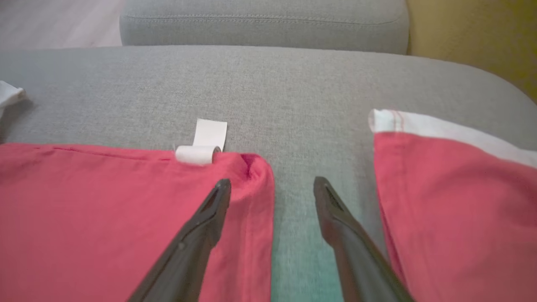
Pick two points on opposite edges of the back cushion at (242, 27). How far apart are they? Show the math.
Actual size ≈ 51.1 cm
Endpoints: (119, 27), (408, 27)
Apparent size = 408 - 119 = 289 px
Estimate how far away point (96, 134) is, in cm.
17.6
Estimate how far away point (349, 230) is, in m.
0.08
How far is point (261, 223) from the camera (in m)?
0.13
